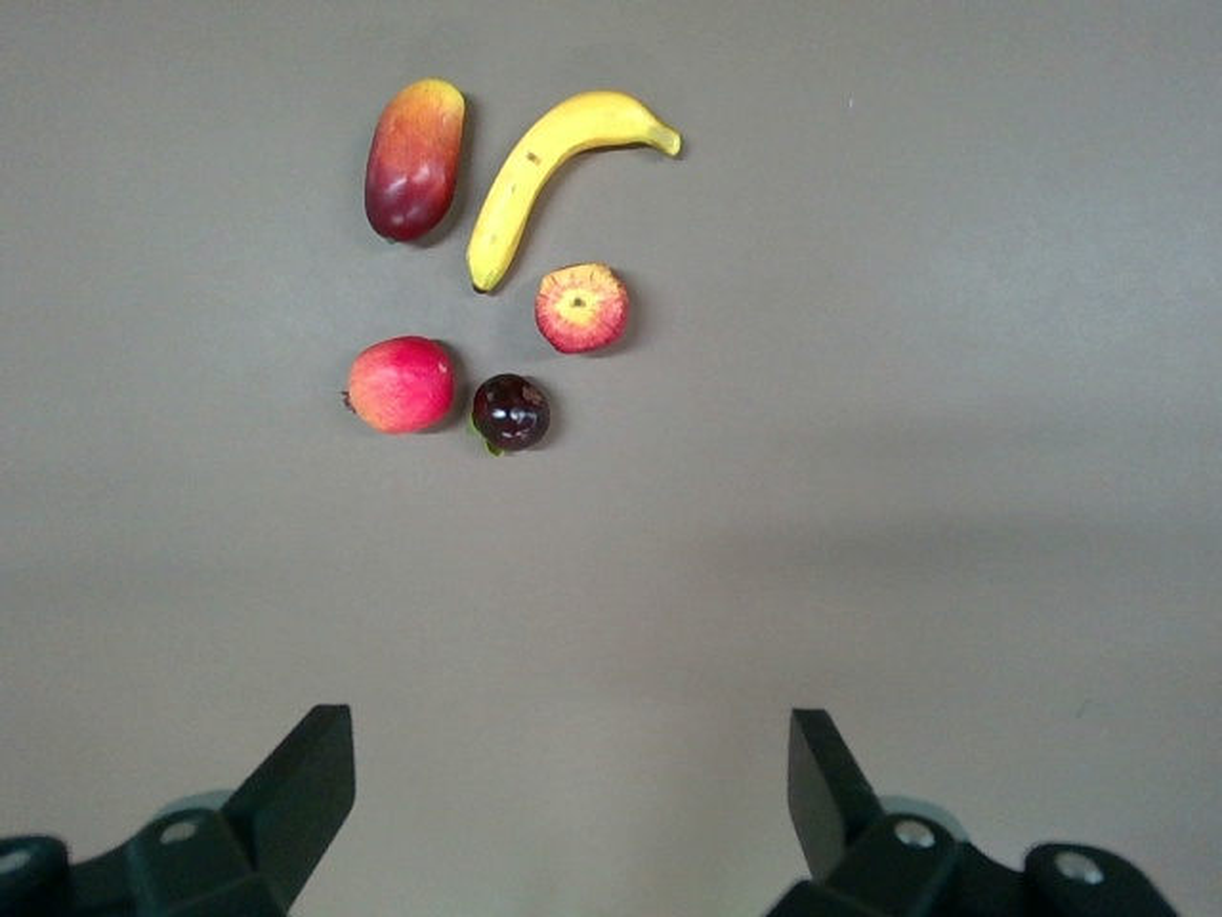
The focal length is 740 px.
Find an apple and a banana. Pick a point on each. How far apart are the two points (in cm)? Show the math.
Apple: pixel (583, 297), depth ~ 53.2 cm
Banana: pixel (600, 119), depth ~ 54.1 cm
Gap in the image plane ~ 13.4 cm
Depth gap = 54.1 - 53.2 = 0.9 cm
Total distance = sqrt(gap in the image plane**2 + depth gap**2) = sqrt(13.4**2 + 0.9**2) = 13.4 cm
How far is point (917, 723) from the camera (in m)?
0.626
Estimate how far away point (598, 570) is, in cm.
62.6
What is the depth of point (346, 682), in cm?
65.8
